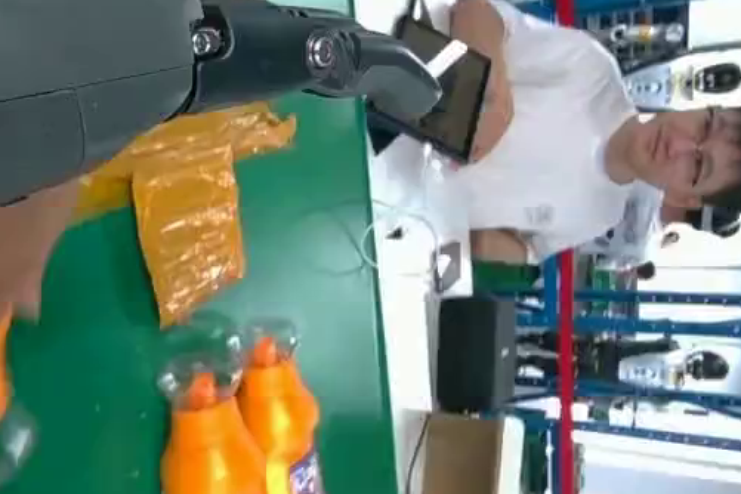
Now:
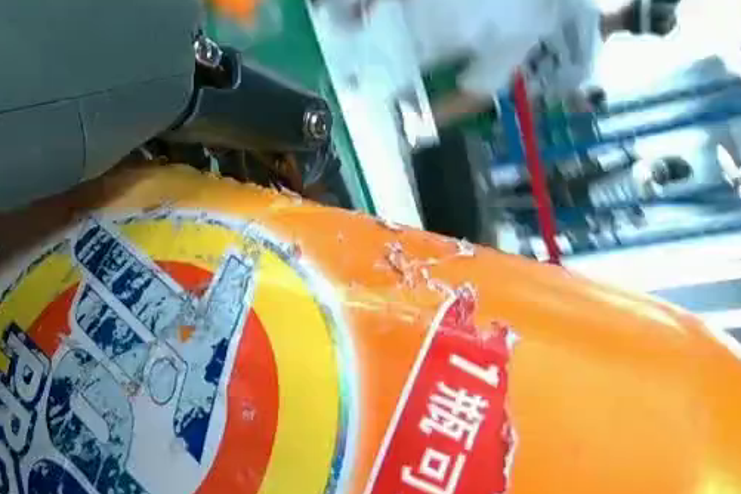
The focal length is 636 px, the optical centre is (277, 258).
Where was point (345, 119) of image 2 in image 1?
[380, 266]
